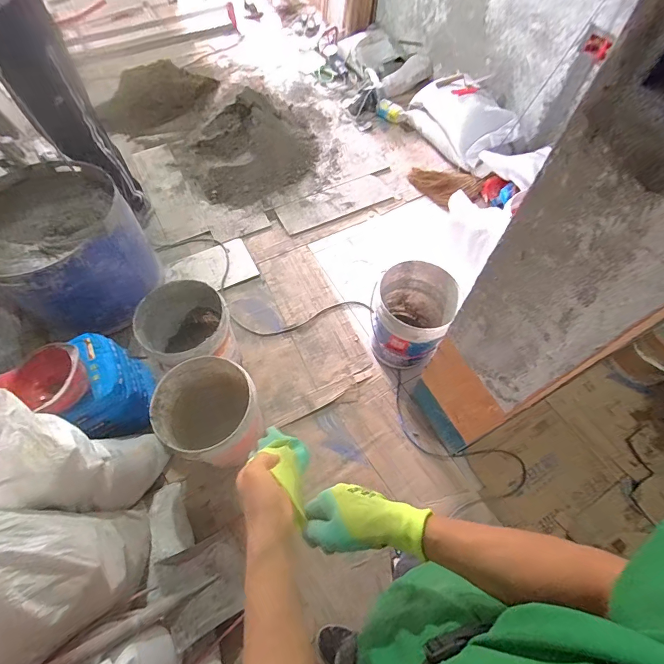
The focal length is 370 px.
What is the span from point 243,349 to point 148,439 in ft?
1.576

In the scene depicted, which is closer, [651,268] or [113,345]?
[651,268]

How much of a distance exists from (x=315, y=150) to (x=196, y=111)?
34.11 inches

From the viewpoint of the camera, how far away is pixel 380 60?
217.9 cm

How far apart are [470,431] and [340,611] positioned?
0.649 metres

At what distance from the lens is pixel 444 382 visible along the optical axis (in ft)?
3.763

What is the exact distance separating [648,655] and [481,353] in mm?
729

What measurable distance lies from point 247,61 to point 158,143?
0.873 meters

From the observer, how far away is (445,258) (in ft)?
4.295

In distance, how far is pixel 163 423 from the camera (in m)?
1.111

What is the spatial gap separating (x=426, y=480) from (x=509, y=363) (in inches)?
25.02

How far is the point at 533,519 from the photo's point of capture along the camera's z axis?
122.7 cm

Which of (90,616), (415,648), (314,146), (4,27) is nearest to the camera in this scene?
(415,648)

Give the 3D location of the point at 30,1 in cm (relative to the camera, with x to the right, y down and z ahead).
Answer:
(-92.9, -102.0, 114.2)

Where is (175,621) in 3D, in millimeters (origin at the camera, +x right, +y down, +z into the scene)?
(-420, 776, 992)

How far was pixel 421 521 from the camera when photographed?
416 millimetres

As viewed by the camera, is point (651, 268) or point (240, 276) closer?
point (651, 268)

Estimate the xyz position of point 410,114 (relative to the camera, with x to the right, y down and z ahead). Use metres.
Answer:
(0.449, -1.242, 2.120)

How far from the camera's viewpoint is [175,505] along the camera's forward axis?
3.996 ft

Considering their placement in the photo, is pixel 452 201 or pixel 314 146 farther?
pixel 314 146

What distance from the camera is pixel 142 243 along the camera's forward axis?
1511 millimetres

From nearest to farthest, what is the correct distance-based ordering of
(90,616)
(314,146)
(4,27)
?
(90,616) → (4,27) → (314,146)

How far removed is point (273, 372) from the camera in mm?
1507
